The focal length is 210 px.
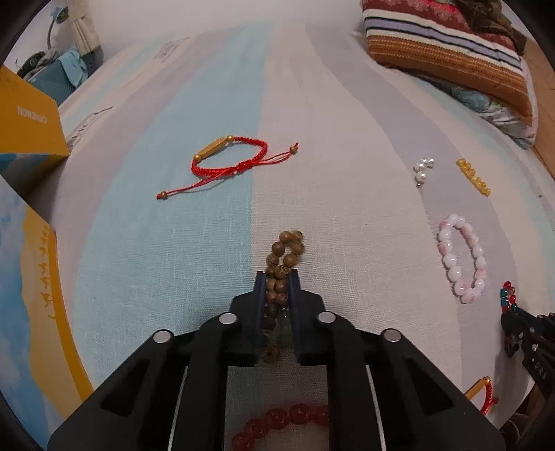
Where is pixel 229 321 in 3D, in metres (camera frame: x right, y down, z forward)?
(-0.018, 0.035, 0.074)

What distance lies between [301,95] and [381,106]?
0.130 meters

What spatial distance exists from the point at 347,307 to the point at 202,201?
124 millimetres

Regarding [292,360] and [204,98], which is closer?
[292,360]

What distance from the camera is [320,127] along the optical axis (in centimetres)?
21.1

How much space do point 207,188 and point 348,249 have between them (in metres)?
0.114

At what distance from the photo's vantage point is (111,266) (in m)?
0.124

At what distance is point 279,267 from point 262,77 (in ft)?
1.147

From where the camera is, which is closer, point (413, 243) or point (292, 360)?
point (292, 360)

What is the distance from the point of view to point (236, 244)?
0.135 metres

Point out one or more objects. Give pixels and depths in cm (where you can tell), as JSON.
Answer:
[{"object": "pink bead bracelet", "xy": [461, 257]}, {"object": "yellow box", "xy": [28, 121]}, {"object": "striped bed sheet", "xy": [208, 243], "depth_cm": 13.6}, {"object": "red cord bracelet", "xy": [231, 158]}, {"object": "wooden bead bracelet", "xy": [282, 264]}]

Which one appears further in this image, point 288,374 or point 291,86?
point 291,86

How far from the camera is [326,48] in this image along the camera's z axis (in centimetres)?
47.7

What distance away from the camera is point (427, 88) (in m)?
0.402

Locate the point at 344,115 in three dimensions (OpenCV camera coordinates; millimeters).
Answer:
(87, -144, 234)

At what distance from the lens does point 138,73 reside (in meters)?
0.427

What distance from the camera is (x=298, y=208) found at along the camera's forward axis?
15.1 centimetres

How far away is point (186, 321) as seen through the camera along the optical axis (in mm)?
110
